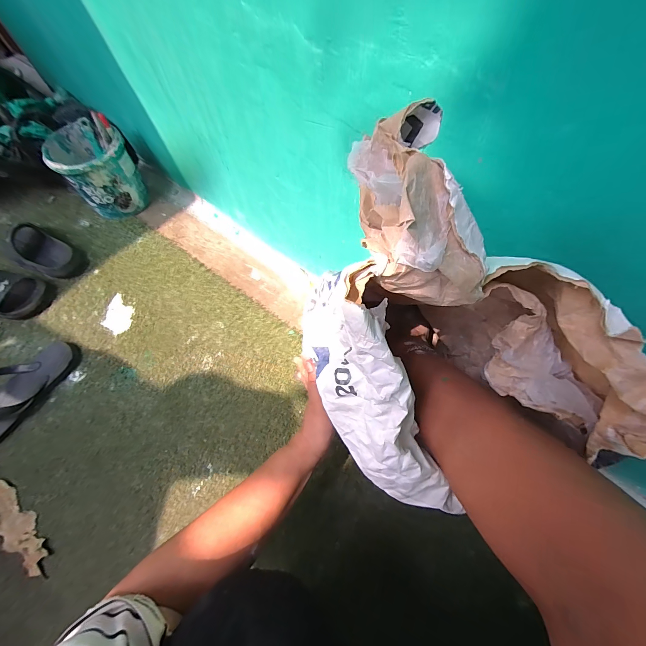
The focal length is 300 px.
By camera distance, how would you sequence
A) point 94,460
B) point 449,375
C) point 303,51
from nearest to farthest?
1. point 449,375
2. point 303,51
3. point 94,460

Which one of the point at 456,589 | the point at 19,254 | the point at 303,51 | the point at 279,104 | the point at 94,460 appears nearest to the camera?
the point at 303,51

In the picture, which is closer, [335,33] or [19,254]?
[335,33]

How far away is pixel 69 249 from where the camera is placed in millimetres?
778

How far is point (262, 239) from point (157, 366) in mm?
369

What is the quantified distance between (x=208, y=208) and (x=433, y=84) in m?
0.703

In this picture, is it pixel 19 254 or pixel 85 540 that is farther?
pixel 19 254

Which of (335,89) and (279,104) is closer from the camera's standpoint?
(335,89)

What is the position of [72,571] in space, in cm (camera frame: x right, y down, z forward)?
(-42.2, 41.8, 50.1)

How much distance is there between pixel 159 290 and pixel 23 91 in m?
0.664

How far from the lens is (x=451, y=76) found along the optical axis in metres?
0.240

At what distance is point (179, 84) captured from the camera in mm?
492

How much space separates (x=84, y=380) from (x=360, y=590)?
0.649 meters

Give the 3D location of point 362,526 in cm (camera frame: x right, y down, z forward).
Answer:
(6.4, 33.0, 48.2)

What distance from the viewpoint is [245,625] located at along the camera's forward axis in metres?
0.198

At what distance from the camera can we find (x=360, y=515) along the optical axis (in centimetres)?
49.0

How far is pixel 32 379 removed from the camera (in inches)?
25.51

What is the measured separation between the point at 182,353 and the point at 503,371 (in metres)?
0.592

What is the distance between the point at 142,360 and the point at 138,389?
61 millimetres

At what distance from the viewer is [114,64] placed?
593mm

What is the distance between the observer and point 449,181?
13.1cm

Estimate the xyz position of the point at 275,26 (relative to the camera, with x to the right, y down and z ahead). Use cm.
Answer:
(-4.9, -30.6, 30.7)

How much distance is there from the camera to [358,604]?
16.94 inches
